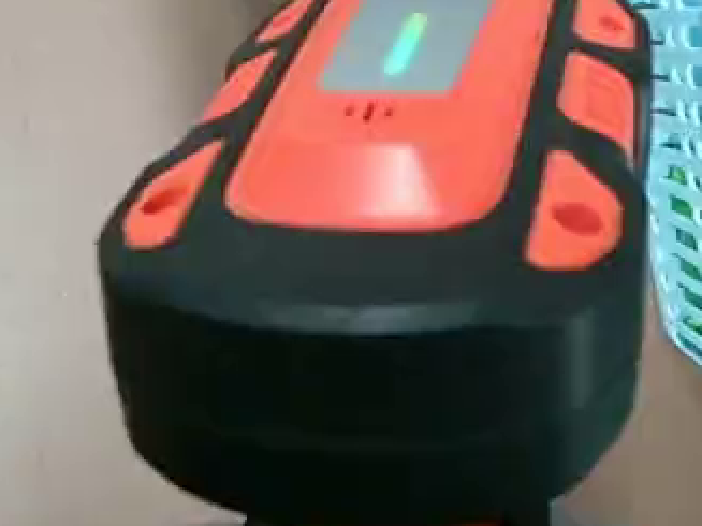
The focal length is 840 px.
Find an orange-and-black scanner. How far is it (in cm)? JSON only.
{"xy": [372, 282], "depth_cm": 7.9}
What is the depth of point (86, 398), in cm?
44.3
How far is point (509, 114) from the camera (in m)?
0.10
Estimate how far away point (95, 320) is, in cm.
43.7
